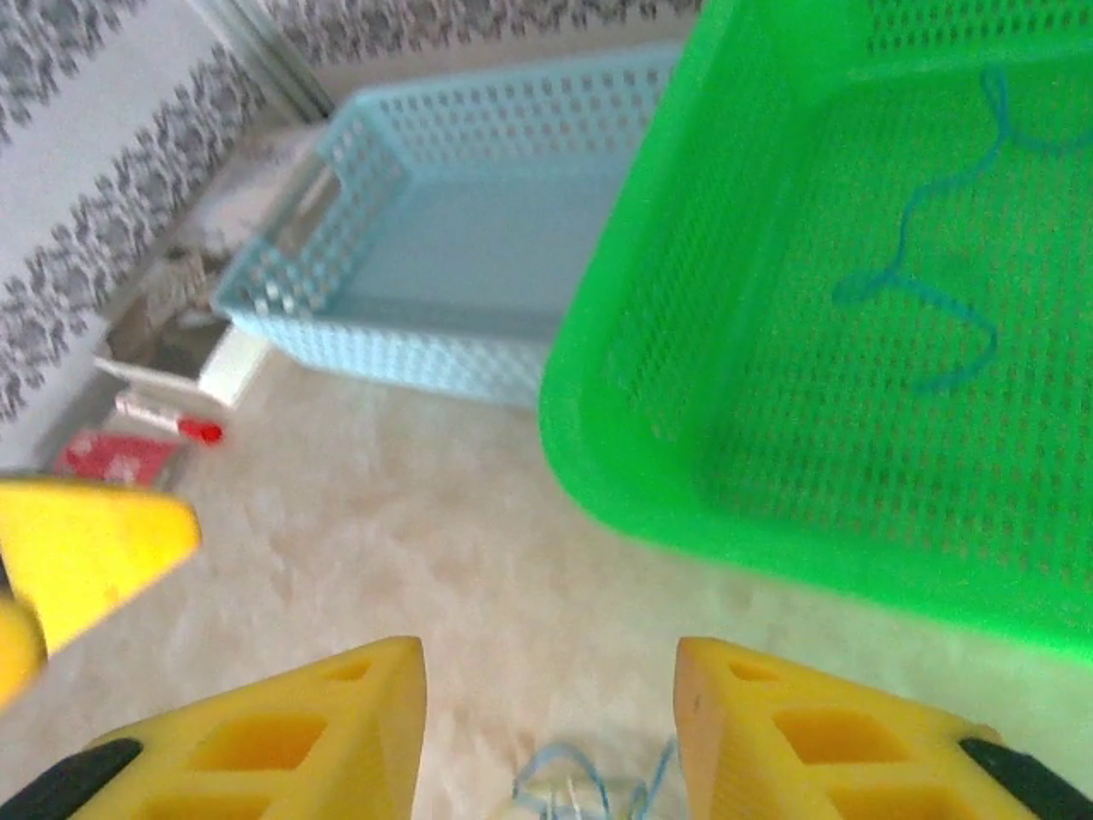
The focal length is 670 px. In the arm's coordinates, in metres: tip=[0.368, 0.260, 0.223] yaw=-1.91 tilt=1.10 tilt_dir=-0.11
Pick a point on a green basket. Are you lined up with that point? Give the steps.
Green basket: at (742, 414)
Spot straight below the gripper: (779, 797)
Error right in the image ~ 0.015 m (measured parallel to the ground, though from here the point appears left of the landing spot)
Error up in the image ~ 0.165 m
Image right, in the arm's axes = (cos(yaw), sin(yaw)) = (cos(-1.91), sin(-1.91)) = (-0.333, -0.943)
Image up, in the arm's axes = (-sin(yaw), cos(yaw)) = (0.943, -0.333)
Move = error right * image right + error up * image up = 0.015 * (-0.333, -0.943) + 0.165 * (0.943, -0.333) = (0.151, -0.069) m
Target = tip + move = (0.368, 0.260) + (0.151, -0.069) = (0.519, 0.191) m
Distance to move = sqrt(0.151**2 + (-0.069)**2) = 0.166 m
Lined up (within 0.02 m)? 0.166 >= 0.02, so no
